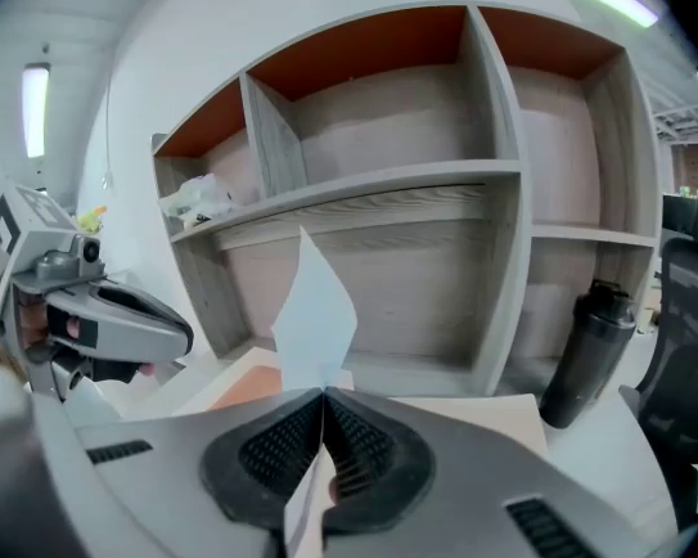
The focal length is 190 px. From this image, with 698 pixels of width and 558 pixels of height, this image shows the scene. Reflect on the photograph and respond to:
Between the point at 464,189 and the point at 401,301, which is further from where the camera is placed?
the point at 401,301

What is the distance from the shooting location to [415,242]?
0.34 metres

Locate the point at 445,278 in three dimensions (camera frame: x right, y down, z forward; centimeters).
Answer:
(17.5, -0.3, 33.9)

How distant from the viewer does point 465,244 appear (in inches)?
12.20

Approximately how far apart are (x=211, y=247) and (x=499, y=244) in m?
0.61

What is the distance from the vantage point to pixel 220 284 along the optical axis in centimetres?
47.6

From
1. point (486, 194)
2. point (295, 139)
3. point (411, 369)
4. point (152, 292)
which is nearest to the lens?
point (486, 194)

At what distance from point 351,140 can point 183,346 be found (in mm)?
374

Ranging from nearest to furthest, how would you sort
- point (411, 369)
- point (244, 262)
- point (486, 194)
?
point (486, 194) < point (411, 369) < point (244, 262)

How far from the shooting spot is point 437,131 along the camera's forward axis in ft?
0.87

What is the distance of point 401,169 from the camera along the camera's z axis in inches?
7.43

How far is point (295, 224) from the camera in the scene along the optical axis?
375mm

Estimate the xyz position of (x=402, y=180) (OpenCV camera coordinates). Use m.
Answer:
(0.062, -0.112, 0.210)

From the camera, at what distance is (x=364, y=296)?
0.40 m

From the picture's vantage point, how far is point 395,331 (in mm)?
402

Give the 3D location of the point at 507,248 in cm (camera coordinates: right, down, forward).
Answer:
(19.8, -4.0, 21.1)

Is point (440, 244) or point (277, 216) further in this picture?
point (277, 216)

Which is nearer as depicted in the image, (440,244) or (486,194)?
(486,194)

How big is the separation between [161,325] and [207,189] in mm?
314

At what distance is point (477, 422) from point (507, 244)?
237 mm

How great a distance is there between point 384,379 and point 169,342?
0.36 meters

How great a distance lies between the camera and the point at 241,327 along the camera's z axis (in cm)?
53.3

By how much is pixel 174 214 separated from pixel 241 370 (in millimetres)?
370
